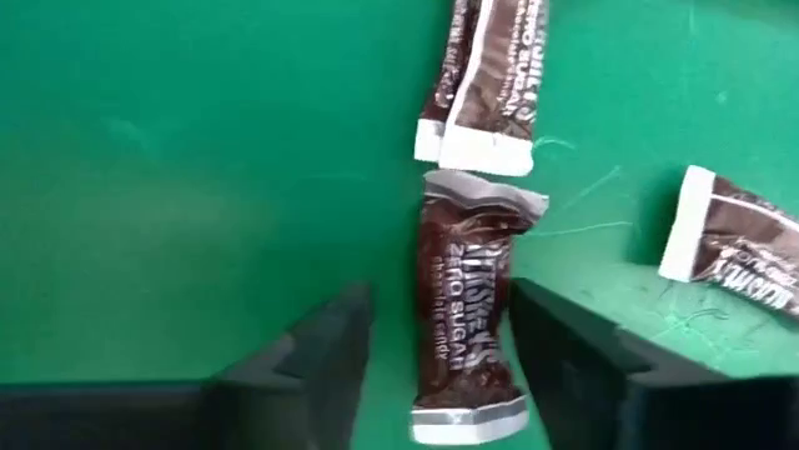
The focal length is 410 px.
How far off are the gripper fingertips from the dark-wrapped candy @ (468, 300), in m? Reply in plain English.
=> The gap between the jaw tips and the dark-wrapped candy @ (468, 300) is about 0.018 m.
